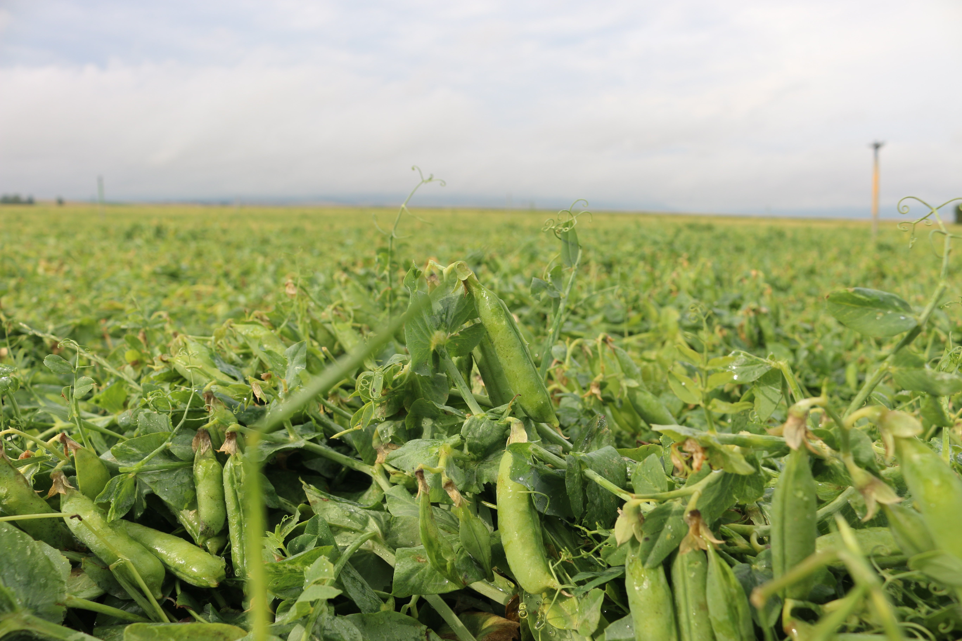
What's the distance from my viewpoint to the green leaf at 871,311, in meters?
The camera is 0.280 meters from the green leaf at 871,311.

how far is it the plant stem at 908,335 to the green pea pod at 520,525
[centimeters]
Straight line: 18.1 centimeters.

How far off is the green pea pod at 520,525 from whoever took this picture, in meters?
Roughly 0.314 meters from the viewpoint.

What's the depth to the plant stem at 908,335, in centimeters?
I'd say 25.3 centimeters.

